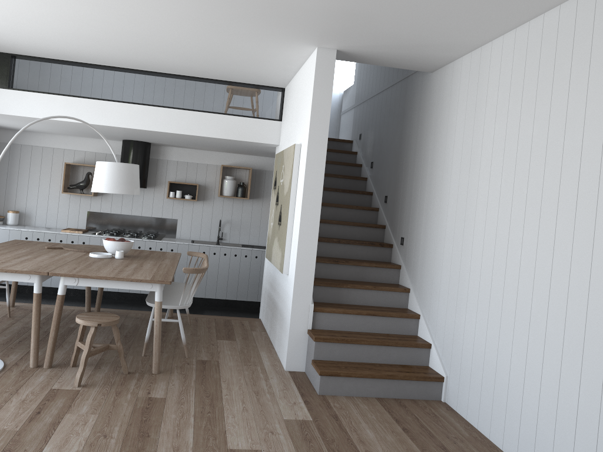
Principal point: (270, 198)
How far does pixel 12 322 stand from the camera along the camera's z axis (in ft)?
17.2

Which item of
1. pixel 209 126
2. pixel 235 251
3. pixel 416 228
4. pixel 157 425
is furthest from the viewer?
pixel 235 251

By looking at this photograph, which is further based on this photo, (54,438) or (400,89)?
(400,89)

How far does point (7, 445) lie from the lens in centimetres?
282

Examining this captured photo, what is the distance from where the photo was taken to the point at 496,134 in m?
3.80

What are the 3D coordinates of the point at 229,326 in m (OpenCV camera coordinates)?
(-0.47, 1.46, 5.91)

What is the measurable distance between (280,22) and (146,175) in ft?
14.0

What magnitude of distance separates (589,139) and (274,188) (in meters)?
3.56

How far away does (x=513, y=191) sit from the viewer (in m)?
3.52

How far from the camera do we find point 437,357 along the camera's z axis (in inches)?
169

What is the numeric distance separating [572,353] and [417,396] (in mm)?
1579

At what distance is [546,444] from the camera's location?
2.97 metres

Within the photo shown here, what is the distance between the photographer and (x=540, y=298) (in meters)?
3.13

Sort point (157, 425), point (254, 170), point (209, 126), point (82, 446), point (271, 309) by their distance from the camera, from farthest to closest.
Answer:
1. point (254, 170)
2. point (209, 126)
3. point (271, 309)
4. point (157, 425)
5. point (82, 446)

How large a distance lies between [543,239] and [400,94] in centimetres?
300

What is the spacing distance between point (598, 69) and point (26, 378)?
4.21m

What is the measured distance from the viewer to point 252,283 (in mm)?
7611

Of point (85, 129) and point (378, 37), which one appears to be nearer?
point (378, 37)

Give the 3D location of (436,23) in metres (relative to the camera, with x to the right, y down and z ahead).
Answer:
(1.19, -1.26, 3.75)

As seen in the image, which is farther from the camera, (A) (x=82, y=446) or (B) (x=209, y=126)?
(B) (x=209, y=126)

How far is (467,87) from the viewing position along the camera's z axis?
4.29m

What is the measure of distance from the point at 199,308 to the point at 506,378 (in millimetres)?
4693

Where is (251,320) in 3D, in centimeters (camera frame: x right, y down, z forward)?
(-23, 148, 631)
